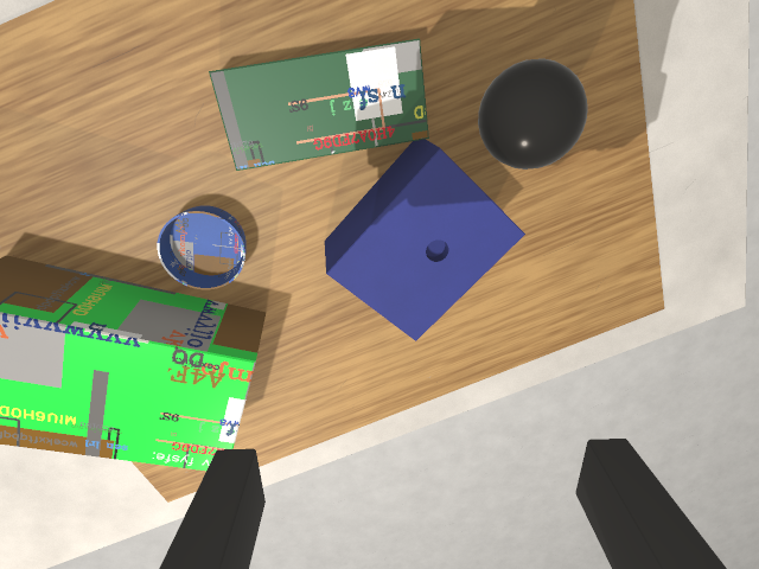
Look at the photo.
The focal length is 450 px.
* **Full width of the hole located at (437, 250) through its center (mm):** 12 millimeters
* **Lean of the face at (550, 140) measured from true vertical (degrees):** 69°
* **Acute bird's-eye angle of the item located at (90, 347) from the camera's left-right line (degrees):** 18°
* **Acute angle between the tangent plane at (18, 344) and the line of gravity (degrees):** 90°
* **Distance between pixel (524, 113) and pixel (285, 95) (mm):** 117 millimeters
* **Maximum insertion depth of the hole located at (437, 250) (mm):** 8 millimeters
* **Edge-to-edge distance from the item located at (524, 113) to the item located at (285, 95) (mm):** 28 millimeters
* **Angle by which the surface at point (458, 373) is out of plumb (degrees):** 90°
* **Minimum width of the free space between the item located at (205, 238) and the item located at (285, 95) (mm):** 29 millimeters
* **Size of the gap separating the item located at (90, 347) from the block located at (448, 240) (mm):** 63 millimeters
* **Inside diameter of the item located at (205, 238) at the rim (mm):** 45 millimeters
